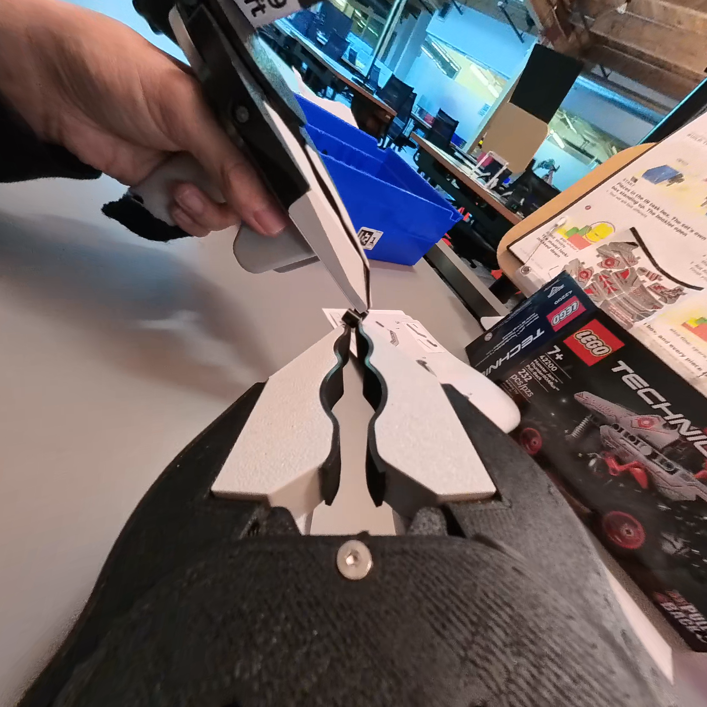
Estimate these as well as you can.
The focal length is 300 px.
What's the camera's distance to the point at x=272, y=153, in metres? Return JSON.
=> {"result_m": 0.124}
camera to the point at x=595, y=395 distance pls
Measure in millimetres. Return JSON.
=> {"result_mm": 257}
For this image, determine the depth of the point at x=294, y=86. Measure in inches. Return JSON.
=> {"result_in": 24.1}
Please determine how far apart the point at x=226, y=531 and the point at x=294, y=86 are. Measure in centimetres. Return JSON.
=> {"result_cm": 81.3}
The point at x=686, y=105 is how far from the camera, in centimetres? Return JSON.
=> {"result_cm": 56.8}
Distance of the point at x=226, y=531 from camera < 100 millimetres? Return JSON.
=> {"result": true}
